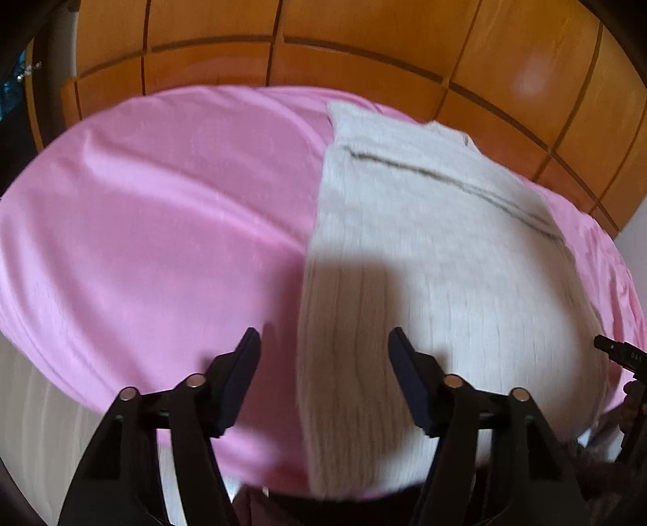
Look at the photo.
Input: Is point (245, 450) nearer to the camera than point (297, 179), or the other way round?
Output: point (245, 450)
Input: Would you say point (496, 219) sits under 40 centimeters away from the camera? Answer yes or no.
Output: yes
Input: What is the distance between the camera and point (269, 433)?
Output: 11.4 centimeters
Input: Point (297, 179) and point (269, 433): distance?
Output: 22.5 centimeters
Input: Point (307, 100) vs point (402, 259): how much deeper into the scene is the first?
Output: 20.4 centimeters
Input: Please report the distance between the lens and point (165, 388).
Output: 11.6 centimeters
